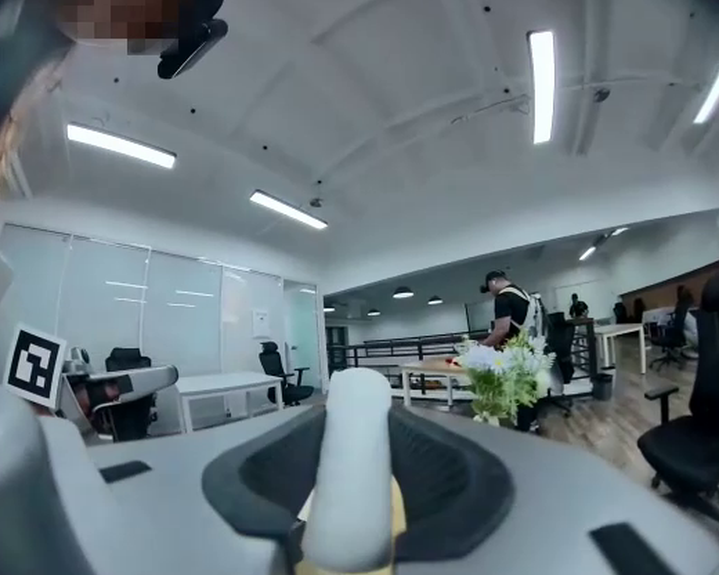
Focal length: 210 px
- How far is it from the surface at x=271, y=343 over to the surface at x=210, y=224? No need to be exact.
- In the real scene, the surface at x=271, y=343 and the surface at x=210, y=224 are separated by 2.0 meters, point to point.
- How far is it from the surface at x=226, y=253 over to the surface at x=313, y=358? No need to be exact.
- In the real scene, the surface at x=226, y=253 and the surface at x=313, y=358 are separated by 2.4 meters, point to point.
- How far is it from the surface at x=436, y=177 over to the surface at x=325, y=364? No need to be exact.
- In the real scene, the surface at x=436, y=177 and the surface at x=325, y=364 are separated by 4.0 meters, point to point.
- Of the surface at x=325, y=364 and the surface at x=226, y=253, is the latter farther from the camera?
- no
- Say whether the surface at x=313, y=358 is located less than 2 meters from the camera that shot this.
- no
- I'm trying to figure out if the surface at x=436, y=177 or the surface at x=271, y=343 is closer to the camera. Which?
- Comparing how far the surface at x=436, y=177 and the surface at x=271, y=343 are from the camera, the nearer is the surface at x=271, y=343.
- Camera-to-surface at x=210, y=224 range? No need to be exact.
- The camera's distance to the surface at x=210, y=224 comes out to 2.8 meters.
